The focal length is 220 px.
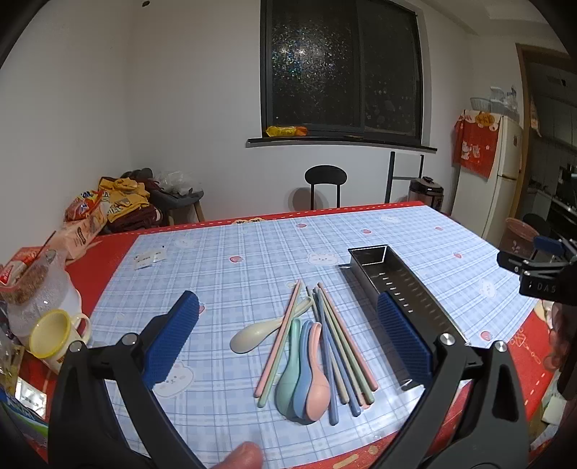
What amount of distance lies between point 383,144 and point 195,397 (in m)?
1.725

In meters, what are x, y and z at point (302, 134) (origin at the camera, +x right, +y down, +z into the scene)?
(0.083, -0.602, 1.283)

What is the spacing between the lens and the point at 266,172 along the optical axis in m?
1.356

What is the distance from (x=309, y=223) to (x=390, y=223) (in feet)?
0.838

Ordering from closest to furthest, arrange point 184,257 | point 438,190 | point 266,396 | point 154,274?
1. point 266,396
2. point 154,274
3. point 184,257
4. point 438,190

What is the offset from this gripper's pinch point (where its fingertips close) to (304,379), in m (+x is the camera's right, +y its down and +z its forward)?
(0.019, 0.135, 0.084)

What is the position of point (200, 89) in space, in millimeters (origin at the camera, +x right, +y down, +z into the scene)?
(-516, -833, 1038)

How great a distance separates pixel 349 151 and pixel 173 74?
1.259 metres

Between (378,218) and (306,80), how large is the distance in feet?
3.756

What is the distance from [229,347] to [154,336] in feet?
0.822

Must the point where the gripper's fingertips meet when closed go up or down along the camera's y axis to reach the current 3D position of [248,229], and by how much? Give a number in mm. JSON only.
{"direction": "up", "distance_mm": 39}

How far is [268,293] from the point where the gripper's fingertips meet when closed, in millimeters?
270

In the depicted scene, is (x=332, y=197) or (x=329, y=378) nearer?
(x=329, y=378)

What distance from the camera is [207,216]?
1.373m

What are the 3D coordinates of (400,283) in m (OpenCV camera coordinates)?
(0.219, 0.102, 0.390)

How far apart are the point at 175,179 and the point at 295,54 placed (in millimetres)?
1128

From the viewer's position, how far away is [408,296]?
1.177 ft

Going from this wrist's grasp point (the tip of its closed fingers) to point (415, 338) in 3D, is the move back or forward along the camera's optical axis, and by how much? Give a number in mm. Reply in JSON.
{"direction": "back", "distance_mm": 66}

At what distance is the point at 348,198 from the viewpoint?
1.577m

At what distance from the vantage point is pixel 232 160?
127.2cm

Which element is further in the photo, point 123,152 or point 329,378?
point 123,152

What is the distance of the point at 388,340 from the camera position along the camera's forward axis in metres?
0.279

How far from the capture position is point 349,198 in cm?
158.2

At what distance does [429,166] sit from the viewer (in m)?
1.626

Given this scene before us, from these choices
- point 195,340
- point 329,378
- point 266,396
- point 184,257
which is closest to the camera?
point 266,396

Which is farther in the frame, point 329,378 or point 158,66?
point 158,66

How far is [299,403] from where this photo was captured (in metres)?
0.186
